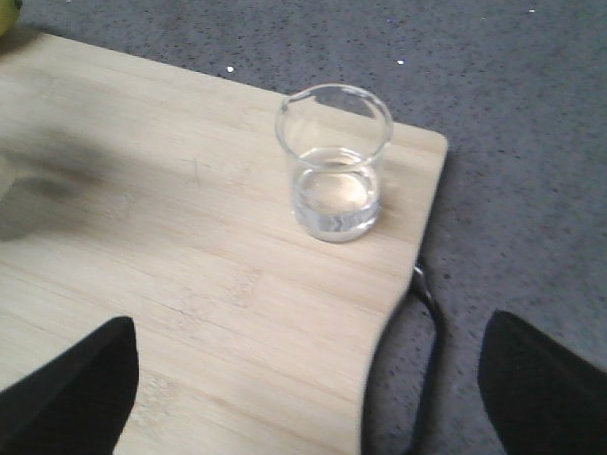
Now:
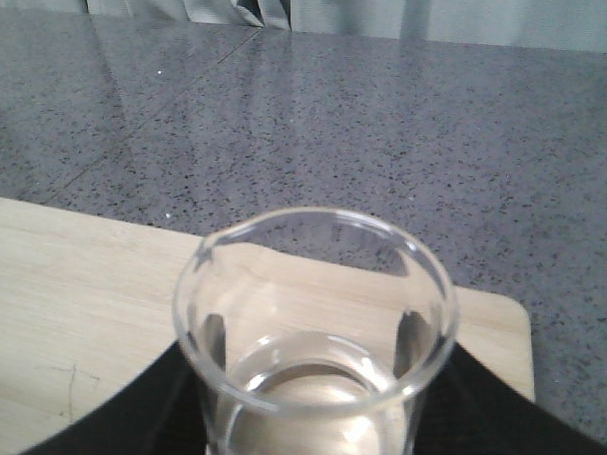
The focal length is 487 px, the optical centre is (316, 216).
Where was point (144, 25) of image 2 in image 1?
out of view
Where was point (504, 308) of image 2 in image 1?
[434, 140]
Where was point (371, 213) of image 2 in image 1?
[370, 73]
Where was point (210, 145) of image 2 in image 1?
[254, 9]
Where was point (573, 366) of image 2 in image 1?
[472, 176]
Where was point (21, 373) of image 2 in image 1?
[168, 161]
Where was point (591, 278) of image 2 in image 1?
[505, 125]
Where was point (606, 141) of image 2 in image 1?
[565, 16]
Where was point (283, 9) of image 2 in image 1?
out of view
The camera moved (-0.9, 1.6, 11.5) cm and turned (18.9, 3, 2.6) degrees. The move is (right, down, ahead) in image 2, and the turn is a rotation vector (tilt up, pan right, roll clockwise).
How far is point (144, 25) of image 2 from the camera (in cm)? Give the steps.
Same point in image 1: out of view, so can't triangulate
Depth ~ 49.2 cm
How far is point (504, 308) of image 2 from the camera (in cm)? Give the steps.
Same point in image 1: (434, 140)
Lens distortion: small
Without the rotation = (434, 140) rotated by (-18.9, -3, -2.6) degrees = (407, 297)
Parallax in x = 407 - 504 = -97 px
Pixels from centre = 407 - 316 = 91 px
Depth = (focal length * move right - pixels from centre * move ahead) / parallax = (487 * (-0.9) - 91 * 11.5) / (-97) = (-438.3 - 1046.5) / (-97) = -1484.8 / (-97) = 15.3 cm
